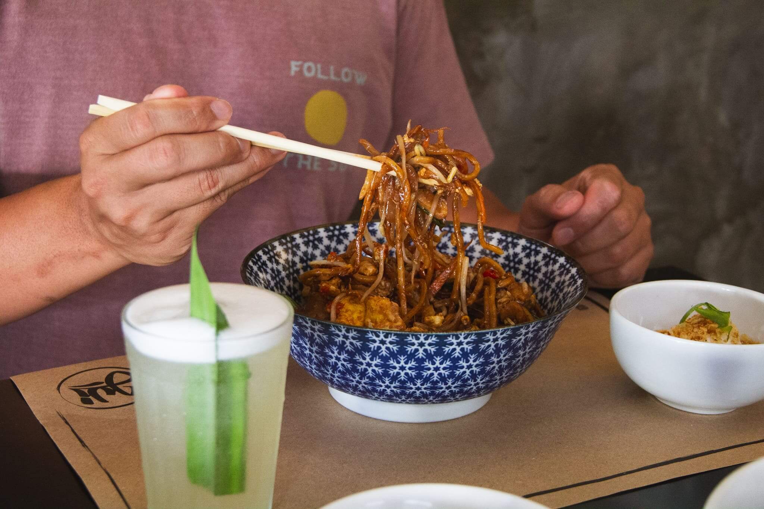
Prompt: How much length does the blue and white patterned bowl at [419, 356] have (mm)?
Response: Approximately 180 millimetres

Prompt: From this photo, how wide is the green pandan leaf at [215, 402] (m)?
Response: Approximately 0.028 metres

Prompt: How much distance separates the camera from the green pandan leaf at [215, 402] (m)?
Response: Approximately 0.459 metres

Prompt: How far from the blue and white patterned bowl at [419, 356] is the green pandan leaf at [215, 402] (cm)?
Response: Approximately 12.7 centimetres

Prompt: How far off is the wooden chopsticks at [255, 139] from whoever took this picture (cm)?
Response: Approximately 62.5 centimetres

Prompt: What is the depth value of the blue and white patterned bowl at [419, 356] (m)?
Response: Approximately 0.538 metres

